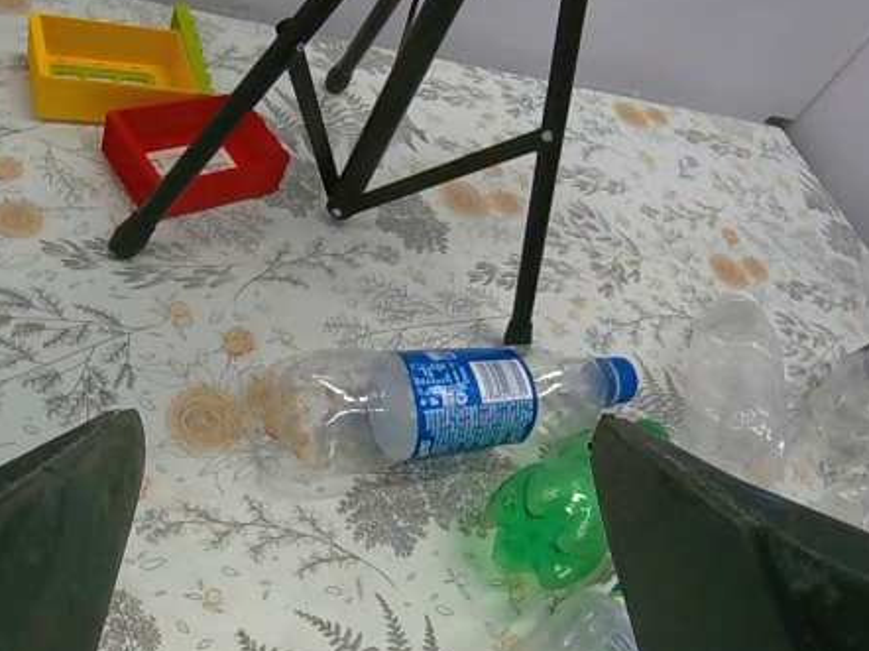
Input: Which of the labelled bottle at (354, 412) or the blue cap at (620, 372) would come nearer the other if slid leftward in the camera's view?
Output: the blue cap
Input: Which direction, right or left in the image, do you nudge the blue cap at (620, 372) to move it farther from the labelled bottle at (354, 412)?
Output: right
